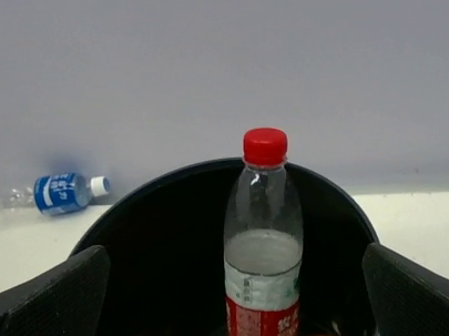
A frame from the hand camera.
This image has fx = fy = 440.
Can you tell how far the bin near [160, 236] is from the camera?
0.377 metres
Check whether the blue label near [54, 192] measures more than 0.039 metres from side to side.
yes
Roughly how far is the bin near [160, 236] from the blue label near [54, 192] in the actual scene?
0.403 metres
